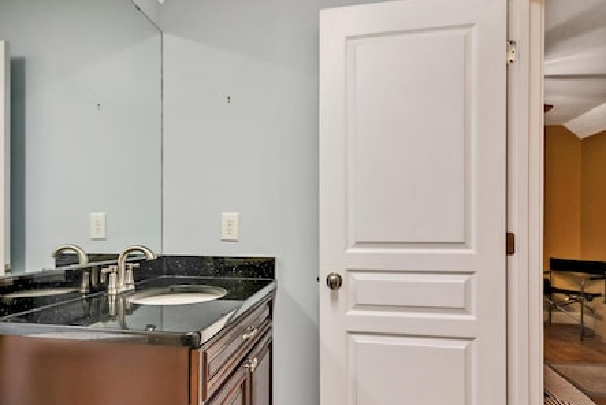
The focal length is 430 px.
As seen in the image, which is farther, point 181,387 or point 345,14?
point 345,14

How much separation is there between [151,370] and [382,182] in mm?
1125

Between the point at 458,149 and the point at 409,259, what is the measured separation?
0.46m

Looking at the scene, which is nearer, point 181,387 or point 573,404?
point 181,387

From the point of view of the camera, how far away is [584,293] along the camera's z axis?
197 inches

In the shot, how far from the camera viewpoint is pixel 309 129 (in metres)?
1.98

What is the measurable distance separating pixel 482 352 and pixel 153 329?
49.7 inches

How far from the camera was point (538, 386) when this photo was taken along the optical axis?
169cm

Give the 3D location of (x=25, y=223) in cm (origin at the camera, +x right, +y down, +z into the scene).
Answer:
(-86, 7, 128)

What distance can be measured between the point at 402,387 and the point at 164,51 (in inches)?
73.5

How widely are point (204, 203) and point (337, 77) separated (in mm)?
821

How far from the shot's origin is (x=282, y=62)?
2016mm

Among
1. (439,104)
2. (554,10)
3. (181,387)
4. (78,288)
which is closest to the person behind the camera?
(181,387)

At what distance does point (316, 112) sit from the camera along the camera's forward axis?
6.50 feet

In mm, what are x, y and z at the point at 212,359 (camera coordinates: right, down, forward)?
(-244, 423, 1126)

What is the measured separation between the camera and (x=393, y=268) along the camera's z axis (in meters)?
1.74

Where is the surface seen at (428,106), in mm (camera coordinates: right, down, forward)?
(486, -372, 1757)

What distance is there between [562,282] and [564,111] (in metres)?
2.17

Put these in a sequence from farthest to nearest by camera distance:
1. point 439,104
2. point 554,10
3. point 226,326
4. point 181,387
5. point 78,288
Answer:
point 554,10 → point 439,104 → point 78,288 → point 226,326 → point 181,387

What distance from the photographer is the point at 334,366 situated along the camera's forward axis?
1.76 m

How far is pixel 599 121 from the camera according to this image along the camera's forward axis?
17.9ft

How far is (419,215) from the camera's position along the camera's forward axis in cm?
174

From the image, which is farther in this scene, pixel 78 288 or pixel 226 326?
pixel 78 288
